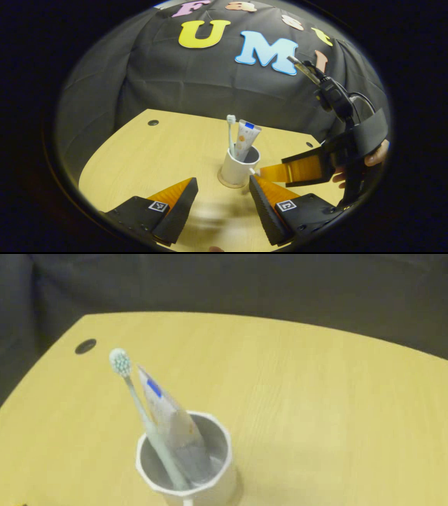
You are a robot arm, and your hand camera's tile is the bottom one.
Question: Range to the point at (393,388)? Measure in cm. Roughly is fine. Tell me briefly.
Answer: The range from the camera to the point at (393,388) is 33 centimeters.

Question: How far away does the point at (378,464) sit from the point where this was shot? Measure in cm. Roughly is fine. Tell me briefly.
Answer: The z-distance from the camera to the point at (378,464) is 25 centimeters.

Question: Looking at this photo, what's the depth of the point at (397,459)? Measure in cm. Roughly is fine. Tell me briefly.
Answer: The camera sees the point at (397,459) at a depth of 25 centimeters.

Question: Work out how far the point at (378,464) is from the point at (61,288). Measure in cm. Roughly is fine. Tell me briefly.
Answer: Measured in 3D, the distance from the point at (378,464) to the point at (61,288) is 104 centimeters.

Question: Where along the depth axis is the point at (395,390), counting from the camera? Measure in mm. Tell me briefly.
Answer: Measured from the camera, the point at (395,390) is 330 millimeters away.

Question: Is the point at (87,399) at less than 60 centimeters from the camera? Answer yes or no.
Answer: yes

